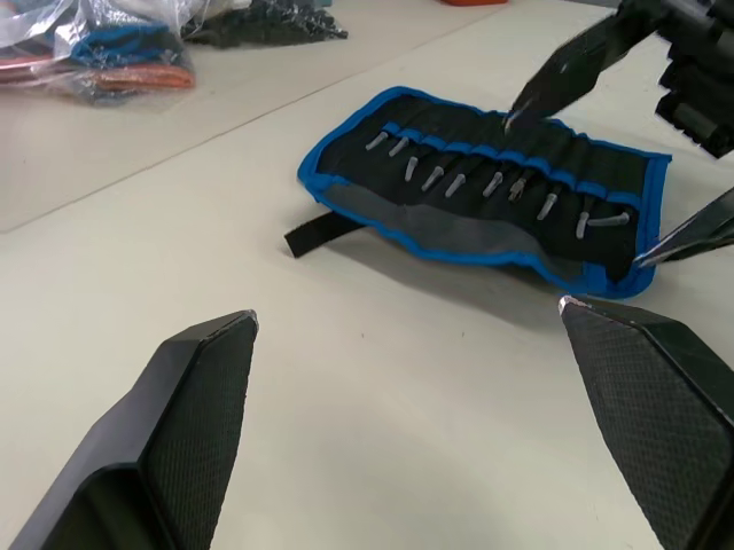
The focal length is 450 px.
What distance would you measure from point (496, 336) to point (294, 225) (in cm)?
12.1

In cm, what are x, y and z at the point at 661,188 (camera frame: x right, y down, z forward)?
(17.7, -5.0, 26.9)

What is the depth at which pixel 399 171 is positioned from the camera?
0.268 meters

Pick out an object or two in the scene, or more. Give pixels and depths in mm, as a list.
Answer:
- tool roll [487,185]: 261 mm
- black strap [322,235]: 237 mm

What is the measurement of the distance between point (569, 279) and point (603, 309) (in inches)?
5.11

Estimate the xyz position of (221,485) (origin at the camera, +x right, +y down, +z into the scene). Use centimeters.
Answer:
(-2.5, 3.6, 7.7)

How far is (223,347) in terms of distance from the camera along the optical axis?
81mm

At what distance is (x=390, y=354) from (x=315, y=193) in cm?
10.4

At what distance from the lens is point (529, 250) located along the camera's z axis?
0.681 ft

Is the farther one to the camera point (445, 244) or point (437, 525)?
point (445, 244)

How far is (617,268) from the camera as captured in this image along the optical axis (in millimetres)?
217

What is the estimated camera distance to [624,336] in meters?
0.078

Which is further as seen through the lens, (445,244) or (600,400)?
(445,244)

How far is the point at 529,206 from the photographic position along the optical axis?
0.248 meters

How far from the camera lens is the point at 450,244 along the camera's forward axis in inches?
8.73

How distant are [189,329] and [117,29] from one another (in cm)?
35.1

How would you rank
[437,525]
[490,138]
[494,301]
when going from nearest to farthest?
[437,525], [494,301], [490,138]

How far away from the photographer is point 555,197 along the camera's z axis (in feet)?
0.832
